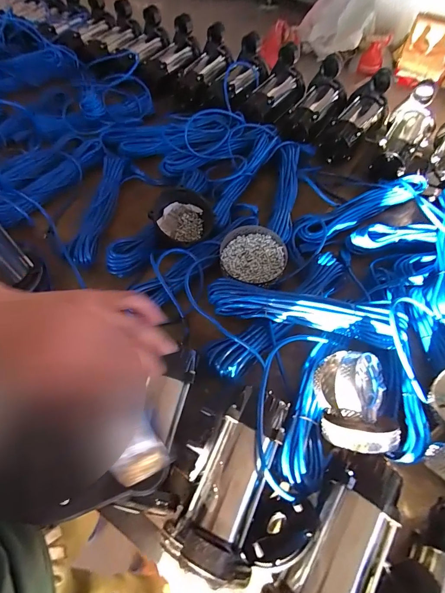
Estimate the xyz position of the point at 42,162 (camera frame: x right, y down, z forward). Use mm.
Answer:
(-471, -352, 855)

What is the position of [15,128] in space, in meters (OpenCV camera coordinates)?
(-0.625, -0.506, 0.986)

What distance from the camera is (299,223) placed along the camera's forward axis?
0.745 meters

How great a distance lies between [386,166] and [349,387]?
642 millimetres

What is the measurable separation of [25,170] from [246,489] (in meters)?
0.896

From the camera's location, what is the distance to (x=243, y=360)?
564mm

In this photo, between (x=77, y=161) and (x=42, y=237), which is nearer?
(x=42, y=237)

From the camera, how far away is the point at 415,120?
0.912 metres

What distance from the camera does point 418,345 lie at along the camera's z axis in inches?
24.52

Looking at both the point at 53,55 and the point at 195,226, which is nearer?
the point at 195,226

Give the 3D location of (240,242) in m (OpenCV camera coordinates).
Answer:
(0.038, -0.115, 0.697)

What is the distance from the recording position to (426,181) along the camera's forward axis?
2.660 feet

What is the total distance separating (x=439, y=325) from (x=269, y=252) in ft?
1.159

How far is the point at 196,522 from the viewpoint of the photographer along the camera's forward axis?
41.5cm

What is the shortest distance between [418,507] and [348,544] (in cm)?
16.7

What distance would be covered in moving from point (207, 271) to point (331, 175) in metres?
0.487

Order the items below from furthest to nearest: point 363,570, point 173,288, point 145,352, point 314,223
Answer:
1. point 314,223
2. point 173,288
3. point 363,570
4. point 145,352

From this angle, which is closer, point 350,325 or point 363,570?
point 363,570

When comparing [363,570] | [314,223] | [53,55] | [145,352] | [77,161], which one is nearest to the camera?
[145,352]

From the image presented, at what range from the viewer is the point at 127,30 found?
1177 mm

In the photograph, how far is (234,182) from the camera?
0.804m

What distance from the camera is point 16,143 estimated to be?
36.46 inches

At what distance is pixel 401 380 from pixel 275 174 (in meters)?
0.609
